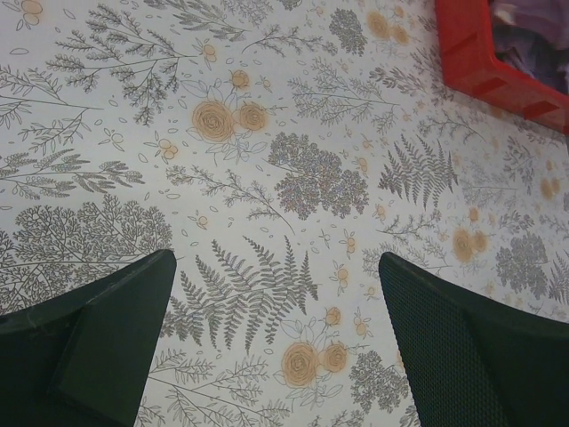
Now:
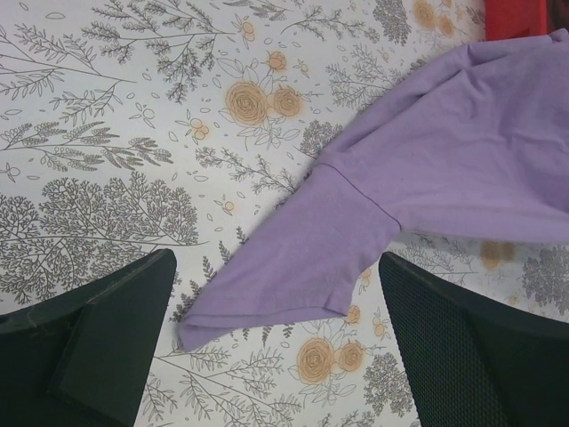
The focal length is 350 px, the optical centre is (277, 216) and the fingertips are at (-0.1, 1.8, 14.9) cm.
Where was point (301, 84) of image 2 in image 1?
[265, 99]
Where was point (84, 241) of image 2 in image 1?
[60, 266]
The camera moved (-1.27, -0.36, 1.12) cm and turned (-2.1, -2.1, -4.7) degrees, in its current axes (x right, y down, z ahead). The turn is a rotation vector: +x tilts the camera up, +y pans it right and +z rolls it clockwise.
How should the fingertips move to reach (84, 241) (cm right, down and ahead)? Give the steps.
In image 1: (60, 266)
Lens distortion: small
Without the rotation = (60, 266) rotated by (2.1, 2.1, 4.7) degrees = (75, 235)
Shift in x = 75 − 84 = -9 px, too small to triangulate
Depth ≈ 23.8 cm
Right of the camera ≈ -13.3 cm
Down from the camera ≈ 1.7 cm
Offset = (right, down, depth) − fingertips = (-13.3, 1.7, 23.8) − (-0.1, 1.8, 14.9) = (-13.2, -0.1, 8.9) cm
Is that point where the fingertips would close? no
